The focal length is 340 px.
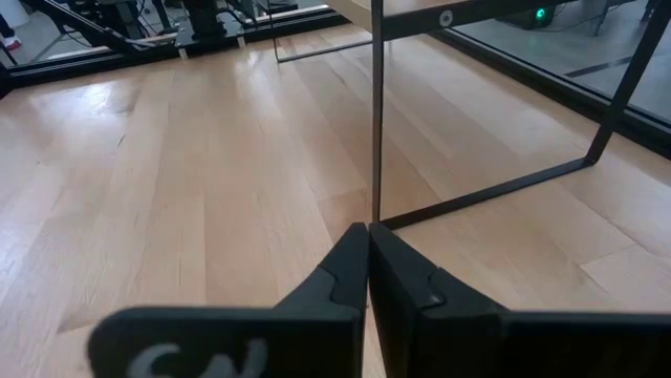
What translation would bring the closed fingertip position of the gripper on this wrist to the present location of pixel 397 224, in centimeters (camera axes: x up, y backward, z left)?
(-0.7, -14.5, -3.5)

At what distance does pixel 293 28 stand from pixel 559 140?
53.1 centimetres

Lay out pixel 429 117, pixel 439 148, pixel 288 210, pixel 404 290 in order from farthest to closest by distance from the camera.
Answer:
pixel 429 117 > pixel 439 148 > pixel 288 210 > pixel 404 290

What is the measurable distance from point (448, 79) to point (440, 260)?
0.29 m

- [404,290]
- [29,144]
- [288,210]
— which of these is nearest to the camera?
[404,290]

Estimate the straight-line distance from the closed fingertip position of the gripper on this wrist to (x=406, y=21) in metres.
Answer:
0.12

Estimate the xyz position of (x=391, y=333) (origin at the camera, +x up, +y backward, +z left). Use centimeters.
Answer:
(-3.2, -7.6, -1.2)

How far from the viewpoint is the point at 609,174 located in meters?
0.27

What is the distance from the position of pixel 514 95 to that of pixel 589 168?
141mm

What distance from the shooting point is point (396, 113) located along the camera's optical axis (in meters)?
0.38

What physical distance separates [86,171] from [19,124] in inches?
8.74

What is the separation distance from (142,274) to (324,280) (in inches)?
9.00

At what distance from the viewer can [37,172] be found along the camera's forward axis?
36.7 centimetres

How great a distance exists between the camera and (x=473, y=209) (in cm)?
25.9

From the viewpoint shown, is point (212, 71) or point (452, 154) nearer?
point (452, 154)

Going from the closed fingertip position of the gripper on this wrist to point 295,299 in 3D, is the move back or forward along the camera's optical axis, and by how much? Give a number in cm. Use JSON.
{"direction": "back", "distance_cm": 4.9}

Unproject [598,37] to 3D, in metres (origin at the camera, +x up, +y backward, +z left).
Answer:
(0.904, -1.986, -1.548)

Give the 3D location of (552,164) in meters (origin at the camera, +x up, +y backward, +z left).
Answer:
(0.022, -0.290, -0.186)

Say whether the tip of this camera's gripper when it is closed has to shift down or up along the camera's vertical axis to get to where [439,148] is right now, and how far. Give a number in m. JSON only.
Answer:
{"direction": "up", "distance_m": 0.058}

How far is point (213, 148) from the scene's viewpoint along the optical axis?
367 millimetres

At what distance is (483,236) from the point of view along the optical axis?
0.783 feet

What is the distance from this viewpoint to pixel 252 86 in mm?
485

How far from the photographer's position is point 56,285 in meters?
0.24

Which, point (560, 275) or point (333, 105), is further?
point (333, 105)

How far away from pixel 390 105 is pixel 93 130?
37.8 centimetres

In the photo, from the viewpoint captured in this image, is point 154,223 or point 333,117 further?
point 333,117

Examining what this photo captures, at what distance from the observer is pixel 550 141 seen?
12.39 inches
